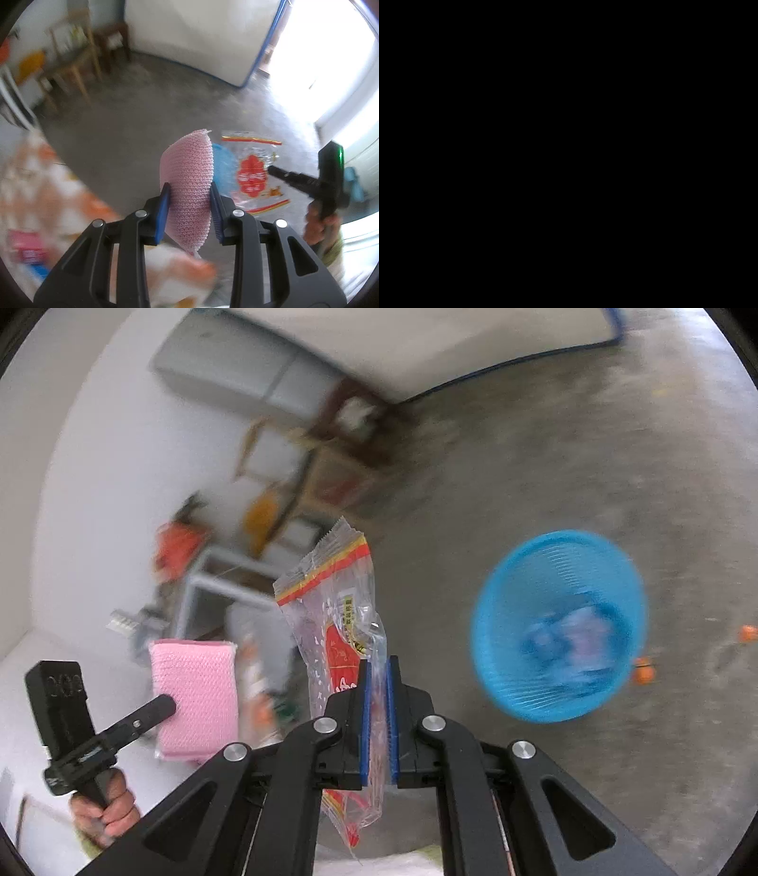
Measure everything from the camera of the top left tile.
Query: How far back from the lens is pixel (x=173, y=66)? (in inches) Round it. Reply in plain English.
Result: The z-distance from the camera to pixel (x=173, y=66) is 48 in.
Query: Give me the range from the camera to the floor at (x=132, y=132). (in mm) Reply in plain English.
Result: The camera is separated from the floor at (x=132, y=132) by 823 mm.
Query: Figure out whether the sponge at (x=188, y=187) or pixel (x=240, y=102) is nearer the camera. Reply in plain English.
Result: In the comparison between pixel (x=240, y=102) and the sponge at (x=188, y=187), the closer to the camera is the sponge at (x=188, y=187).
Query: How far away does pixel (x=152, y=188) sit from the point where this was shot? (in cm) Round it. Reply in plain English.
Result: From the lens, pixel (x=152, y=188) is about 69 cm away.
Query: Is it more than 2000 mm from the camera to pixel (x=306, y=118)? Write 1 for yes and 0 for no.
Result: 0
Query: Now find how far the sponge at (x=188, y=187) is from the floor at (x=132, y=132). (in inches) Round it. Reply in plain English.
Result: Between the floor at (x=132, y=132) and the sponge at (x=188, y=187), the distance is 32 in.
